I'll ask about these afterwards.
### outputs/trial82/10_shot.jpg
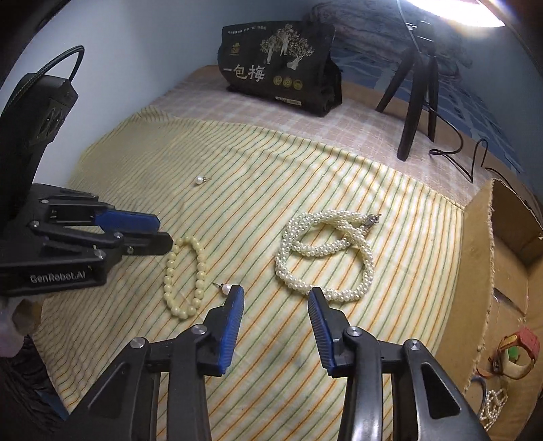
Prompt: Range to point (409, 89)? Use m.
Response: 0.388 m.

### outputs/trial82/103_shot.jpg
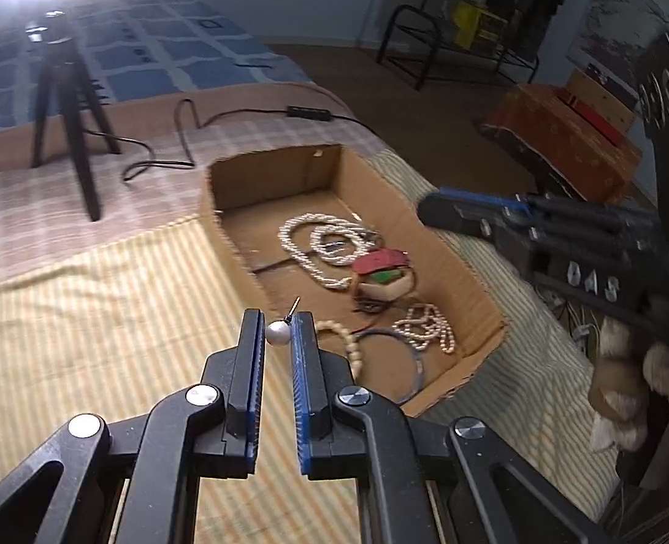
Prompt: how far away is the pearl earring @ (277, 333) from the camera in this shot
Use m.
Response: 0.125 m.

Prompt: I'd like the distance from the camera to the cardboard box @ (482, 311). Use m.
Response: 0.317 m.

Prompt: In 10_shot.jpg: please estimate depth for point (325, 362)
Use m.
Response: 0.068 m.

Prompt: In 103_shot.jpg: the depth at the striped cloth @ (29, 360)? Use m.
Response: 0.208 m.

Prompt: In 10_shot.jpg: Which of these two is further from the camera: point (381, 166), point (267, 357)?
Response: Point (381, 166).

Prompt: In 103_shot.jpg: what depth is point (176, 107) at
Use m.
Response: 0.461 m.

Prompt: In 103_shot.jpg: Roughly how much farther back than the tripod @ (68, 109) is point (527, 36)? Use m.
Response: 1.681 m.

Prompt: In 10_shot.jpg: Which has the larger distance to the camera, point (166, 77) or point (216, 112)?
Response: Point (166, 77).

